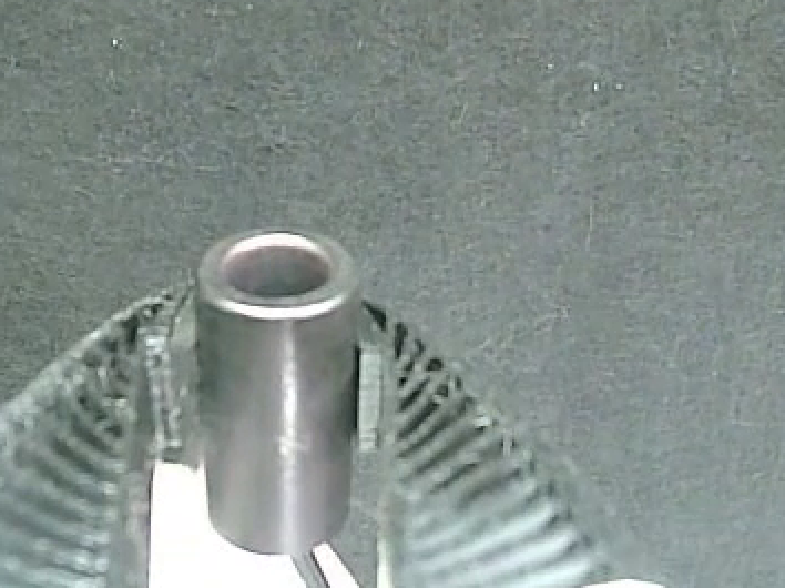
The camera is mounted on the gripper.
Input: Need depth of the dark sleeve from the camera.
[A] 0.036 m [B] 0.079 m [C] 0.117 m [D] 0.053 m
Output: C
Input: Not the length, the width: how wide is the dark sleeve?
[A] 0.009 m [B] 0.040 m [C] 0.082 m [D] 0.019 m
Output: D
Input: Looking at this picture, how long is the dark sleeve?
[A] 0.028 m [B] 0.041 m
Output: B
